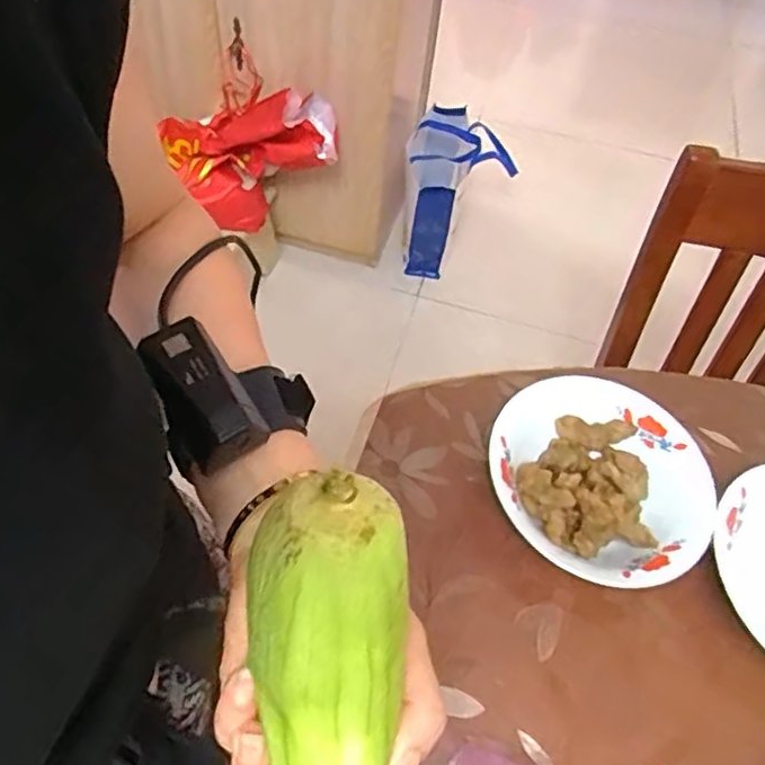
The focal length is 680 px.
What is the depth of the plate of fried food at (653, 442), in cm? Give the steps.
Edge pixels: (490, 478), (713, 478)
Real size: about 18.1 cm
Size in pixels = 713 - 490 = 223 px
Depth = focal length * real size / size in pixels = 680 * 18.1 / 223 = 55.2 cm
